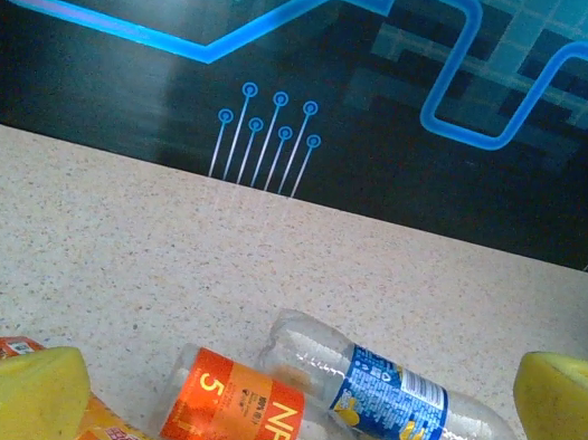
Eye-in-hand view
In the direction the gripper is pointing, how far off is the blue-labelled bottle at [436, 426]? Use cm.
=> 13.6
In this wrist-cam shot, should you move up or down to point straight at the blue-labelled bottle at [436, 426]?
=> down
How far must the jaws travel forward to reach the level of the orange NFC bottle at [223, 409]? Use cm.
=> 10.7
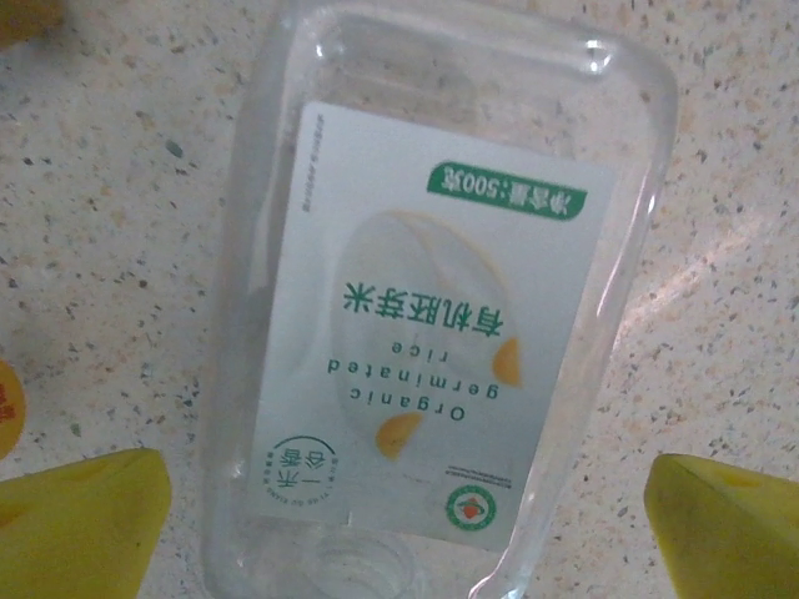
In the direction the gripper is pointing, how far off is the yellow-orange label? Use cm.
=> 3.3
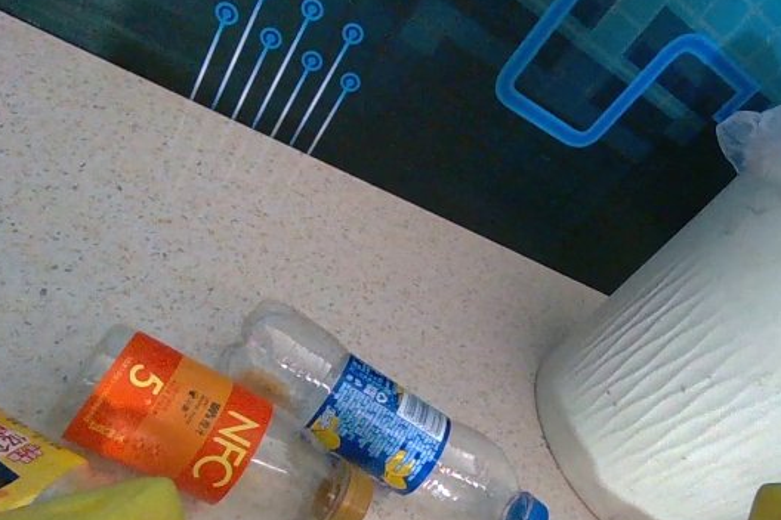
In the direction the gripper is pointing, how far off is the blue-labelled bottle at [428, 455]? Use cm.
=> 19.5
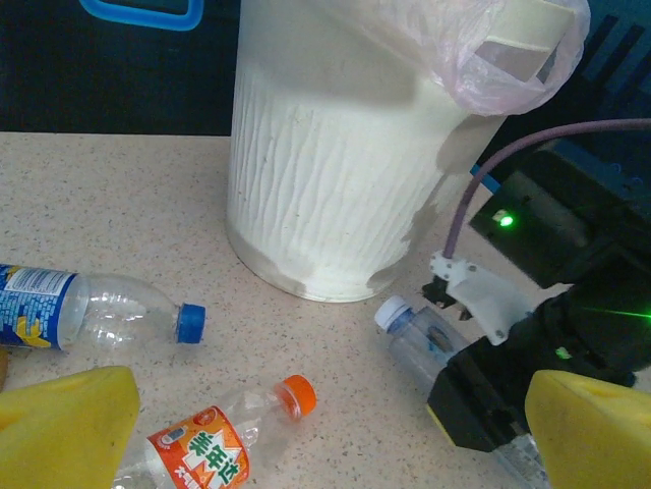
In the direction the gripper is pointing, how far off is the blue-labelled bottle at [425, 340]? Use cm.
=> 20.2
